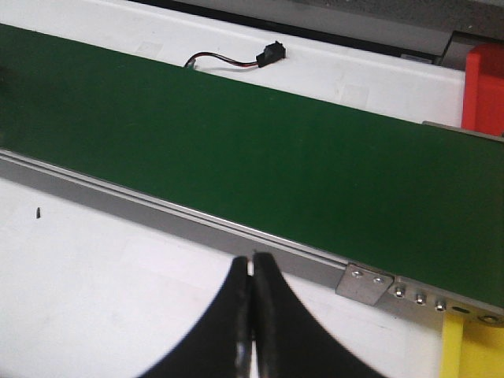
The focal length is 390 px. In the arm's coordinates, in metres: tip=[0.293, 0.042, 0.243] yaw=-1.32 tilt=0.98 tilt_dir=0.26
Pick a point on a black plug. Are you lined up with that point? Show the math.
Black plug: at (269, 53)
Going straight down, the gripper lands at: (262, 377)
Gap right in the image ≈ 0.020 m
Gap up in the image ≈ 0.377 m
Image right, in the arm's axes = (cos(yaw), sin(yaw)) = (cos(-1.32), sin(-1.32)) = (0.248, -0.969)
Image up, in the arm's axes = (-sin(yaw), cos(yaw)) = (0.969, 0.248)
Move = gap right × image right + gap up × image up = 0.020 × (0.248, -0.969) + 0.377 × (0.969, 0.248) = (0.370, 0.074) m
Goal = tip + move = (0.293, 0.042) + (0.370, 0.074) = (0.663, 0.116) m
Distance to move = √(0.370² + 0.074²) = 0.377 m
Lined up (within 0.02 m)? 0.377 ≥ 0.02, so no
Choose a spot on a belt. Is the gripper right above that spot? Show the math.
Belt: at (237, 150)
Going straight down, the gripper lands at: (262, 377)
Gap right in the image ≈ -0.016 m
Gap up in the image ≈ 0.178 m
Image right, in the arm's axes = (cos(yaw), sin(yaw)) = (cos(-1.32), sin(-1.32)) = (0.248, -0.969)
Image up, in the arm's axes = (-sin(yaw), cos(yaw)) = (0.969, 0.248)
Move = gap right × image right + gap up × image up = -0.016 × (0.248, -0.969) + 0.178 × (0.969, 0.248) = (0.169, 0.060) m
Goal = tip + move = (0.293, 0.042) + (0.169, 0.060) = (0.462, 0.102) m
Distance to move = √(0.169² + 0.060²) = 0.179 m
Lined up (within 0.02 m)? 0.179 ≥ 0.02, so no
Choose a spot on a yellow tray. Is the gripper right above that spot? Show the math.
Yellow tray: at (472, 350)
Going straight down, the gripper lands at: (262, 377)
Gap right in the image ≈ 0.168 m
Gap up in the image ≈ 0.026 m
Image right, in the arm's axes = (cos(yaw), sin(yaw)) = (cos(-1.32), sin(-1.32)) = (0.248, -0.969)
Image up, in the arm's axes = (-sin(yaw), cos(yaw)) = (0.969, 0.248)
Move = gap right × image right + gap up × image up = 0.168 × (0.248, -0.969) + 0.026 × (0.969, 0.248) = (0.067, -0.156) m
Goal = tip + move = (0.293, 0.042) + (0.067, -0.156) = (0.360, -0.114) m
Distance to move = √(0.067² + (-0.156)²) = 0.170 m
Lined up (within 0.02 m)? 0.170 ≥ 0.02, so no
